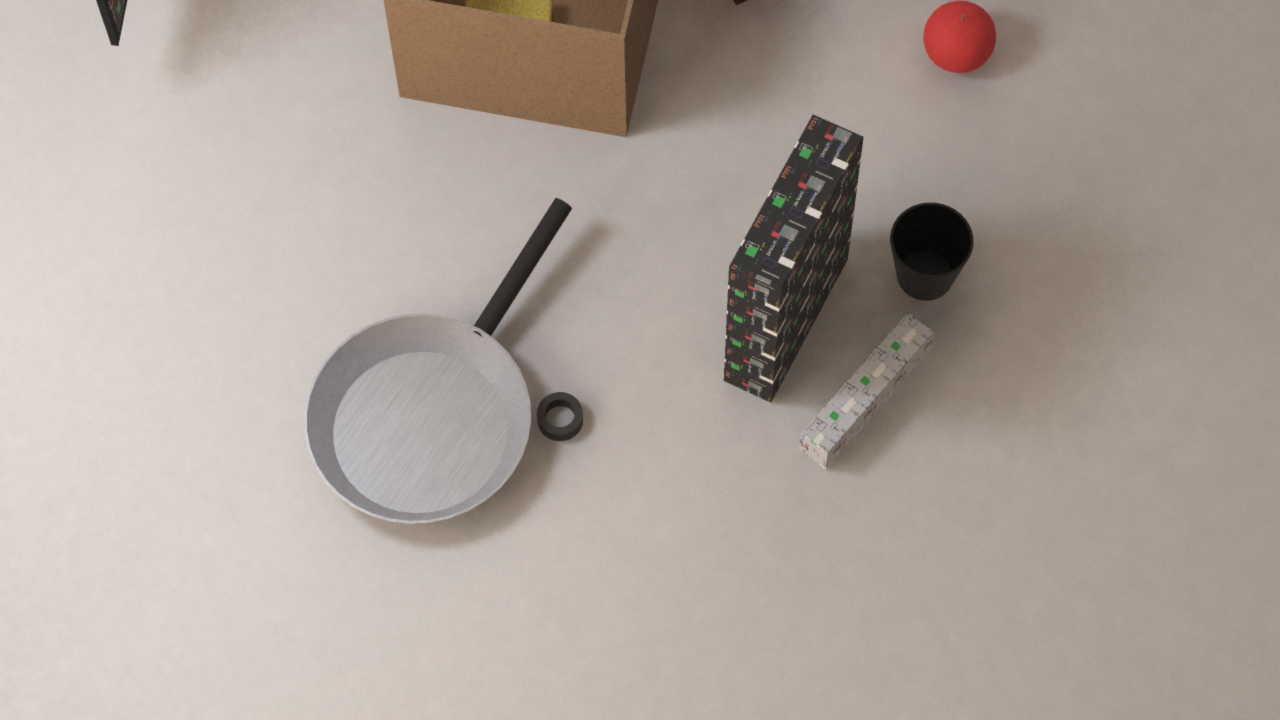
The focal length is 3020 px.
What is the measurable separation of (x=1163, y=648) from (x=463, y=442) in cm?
76.5

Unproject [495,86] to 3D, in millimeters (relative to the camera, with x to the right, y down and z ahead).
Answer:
(-159, -301, 3314)

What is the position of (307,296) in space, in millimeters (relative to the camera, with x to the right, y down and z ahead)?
(-362, -69, 3286)

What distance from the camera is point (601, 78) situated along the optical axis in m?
3.25

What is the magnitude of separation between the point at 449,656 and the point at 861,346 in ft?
1.83

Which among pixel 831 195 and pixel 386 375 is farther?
pixel 386 375

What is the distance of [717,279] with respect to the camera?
10.797ft

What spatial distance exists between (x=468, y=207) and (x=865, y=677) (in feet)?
2.25

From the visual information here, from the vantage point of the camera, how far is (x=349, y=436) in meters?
3.22

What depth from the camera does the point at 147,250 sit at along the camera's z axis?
3.31 metres

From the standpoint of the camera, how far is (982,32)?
3.33 meters

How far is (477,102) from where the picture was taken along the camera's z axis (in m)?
3.36

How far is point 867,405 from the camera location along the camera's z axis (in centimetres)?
318.0

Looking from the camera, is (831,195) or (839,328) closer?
(831,195)

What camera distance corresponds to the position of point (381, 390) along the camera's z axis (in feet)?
10.62

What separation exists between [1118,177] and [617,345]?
58.9 cm

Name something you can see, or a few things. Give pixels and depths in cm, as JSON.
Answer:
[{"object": "pan", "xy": [425, 406], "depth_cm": 322.9}]
